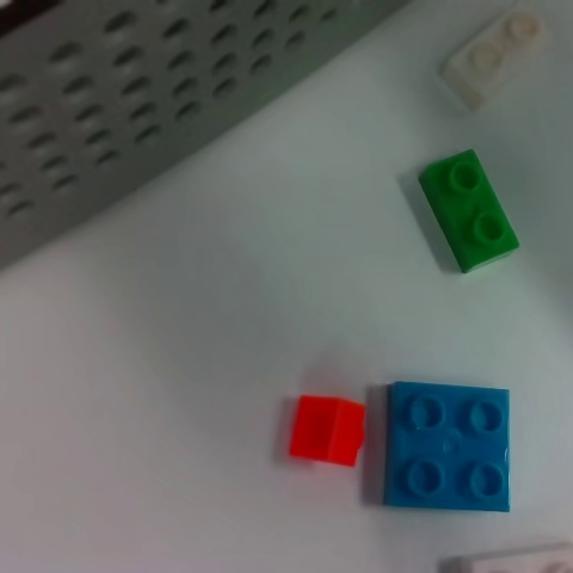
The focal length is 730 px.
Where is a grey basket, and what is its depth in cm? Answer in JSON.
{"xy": [105, 90], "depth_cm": 13.2}
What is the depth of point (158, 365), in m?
0.186
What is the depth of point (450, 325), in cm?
20.2
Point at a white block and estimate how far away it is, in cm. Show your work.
Position in the image: (511, 42)
Edge pixels: (479, 33), (516, 74)
Size in the image = √((516 - 479)² + (74 - 33)²) = 55 px
Real size ≈ 1.6 cm
Depth = focal length × real size / size in the image = 730 × 1.6 / 55 = 21.2 cm
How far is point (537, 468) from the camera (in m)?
0.198
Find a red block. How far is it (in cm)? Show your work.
Position in the image: (327, 432)
Edge pixels: (295, 424), (363, 435)
Size in the image = √((363 - 295)² + (435 - 424)²) = 69 px
Real size ≈ 1.8 cm
Depth = focal length × real size / size in the image = 730 × 1.8 / 69 = 19.0 cm
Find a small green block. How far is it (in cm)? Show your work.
Position in the image: (455, 184)
Edge pixels: (444, 159), (492, 260)
Size in the image = √((492 - 444)² + (260 - 159)²) = 112 px
Real size ≈ 3.1 cm
Depth = focal length × real size / size in the image = 730 × 3.1 / 112 = 20.2 cm
